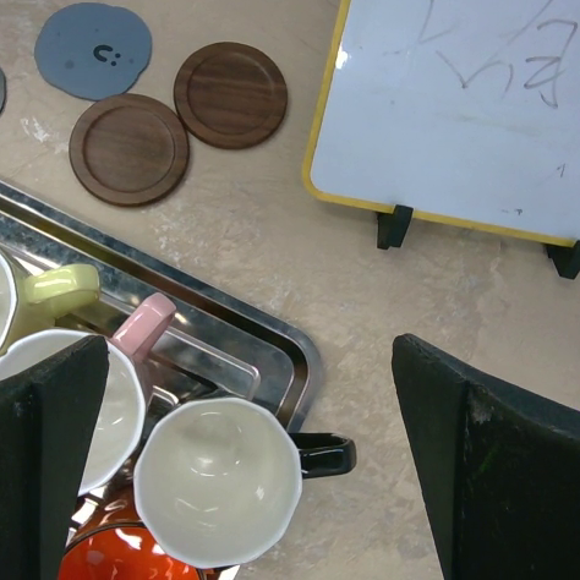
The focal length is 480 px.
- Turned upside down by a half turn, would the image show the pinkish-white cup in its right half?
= yes
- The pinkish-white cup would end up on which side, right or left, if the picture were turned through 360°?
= left
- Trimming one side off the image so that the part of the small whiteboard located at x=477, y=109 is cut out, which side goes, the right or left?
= right
